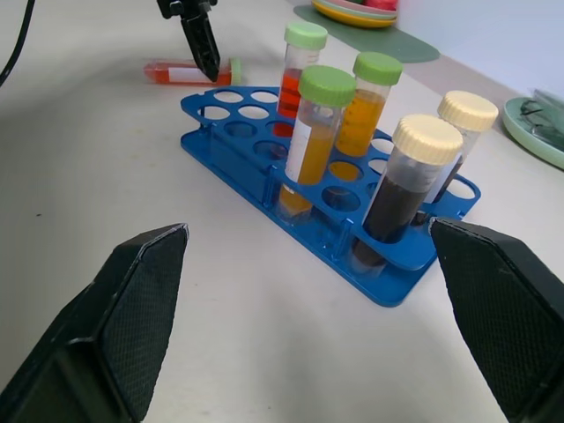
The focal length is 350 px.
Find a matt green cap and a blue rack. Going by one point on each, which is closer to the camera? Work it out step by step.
Matt green cap: pixel (326, 85), depth ≈ 21.1 cm
Blue rack: pixel (240, 147), depth ≈ 27.4 cm
Compare the depths: 21.1 < 27.4
Closer: matt green cap
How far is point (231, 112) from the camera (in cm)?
31.0
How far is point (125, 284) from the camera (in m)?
0.065
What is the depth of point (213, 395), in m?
0.182
